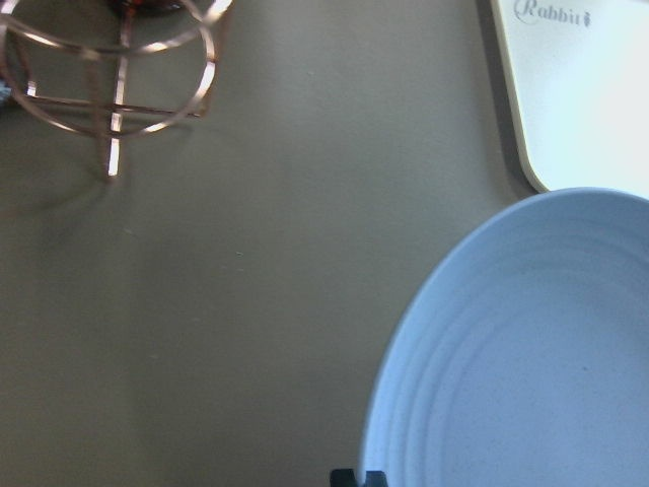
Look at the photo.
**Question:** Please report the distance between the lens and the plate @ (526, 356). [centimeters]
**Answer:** 20.3cm

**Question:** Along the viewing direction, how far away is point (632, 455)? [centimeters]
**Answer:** 20.7cm

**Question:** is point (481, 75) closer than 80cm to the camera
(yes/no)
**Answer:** yes

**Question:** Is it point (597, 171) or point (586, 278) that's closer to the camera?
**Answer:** point (586, 278)

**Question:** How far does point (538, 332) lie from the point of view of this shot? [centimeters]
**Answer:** 20.5cm

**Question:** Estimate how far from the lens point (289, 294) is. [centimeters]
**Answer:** 26.7cm

